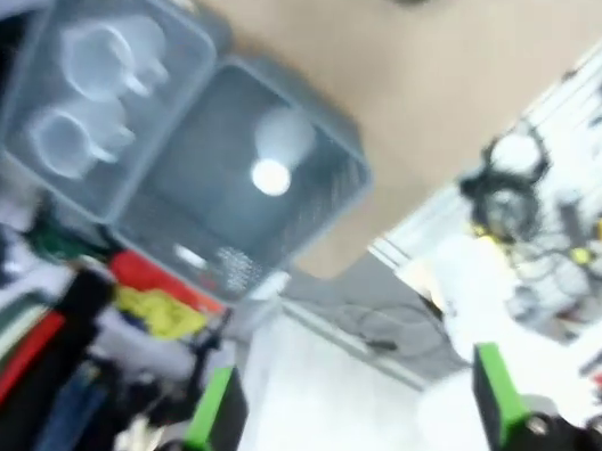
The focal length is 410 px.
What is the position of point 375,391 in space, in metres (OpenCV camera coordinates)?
(0.383, 0.855, 1.994)

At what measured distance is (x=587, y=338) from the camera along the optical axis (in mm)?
798

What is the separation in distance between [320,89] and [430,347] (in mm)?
1879

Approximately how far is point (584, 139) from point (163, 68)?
0.741m

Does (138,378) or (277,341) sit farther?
(138,378)

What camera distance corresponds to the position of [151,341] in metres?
2.284

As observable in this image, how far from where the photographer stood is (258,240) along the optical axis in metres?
0.676

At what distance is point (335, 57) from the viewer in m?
0.511

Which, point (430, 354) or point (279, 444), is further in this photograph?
point (430, 354)

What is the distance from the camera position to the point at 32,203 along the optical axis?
1.696m

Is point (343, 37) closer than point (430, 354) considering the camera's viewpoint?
Yes

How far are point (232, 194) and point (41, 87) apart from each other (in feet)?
1.127

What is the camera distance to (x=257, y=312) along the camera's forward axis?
203.1 cm

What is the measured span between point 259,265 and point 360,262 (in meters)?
1.235

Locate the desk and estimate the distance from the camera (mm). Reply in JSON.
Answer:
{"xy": [463, 70], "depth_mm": 498}

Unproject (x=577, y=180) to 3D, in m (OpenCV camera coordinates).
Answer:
(0.556, -0.098, 0.704)

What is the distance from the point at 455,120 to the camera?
539 mm

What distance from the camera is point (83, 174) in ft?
1.823
